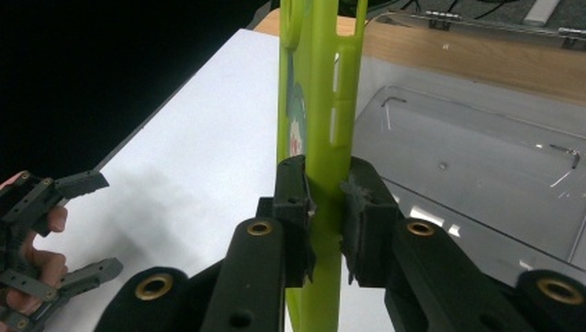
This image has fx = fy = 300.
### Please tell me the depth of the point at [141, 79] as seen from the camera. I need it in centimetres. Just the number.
98.0

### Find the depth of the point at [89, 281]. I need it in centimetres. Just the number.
23.8

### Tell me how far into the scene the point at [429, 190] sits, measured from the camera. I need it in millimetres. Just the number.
293

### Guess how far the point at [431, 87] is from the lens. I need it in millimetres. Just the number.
352

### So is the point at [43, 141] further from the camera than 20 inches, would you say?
Yes

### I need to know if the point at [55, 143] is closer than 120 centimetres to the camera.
Yes

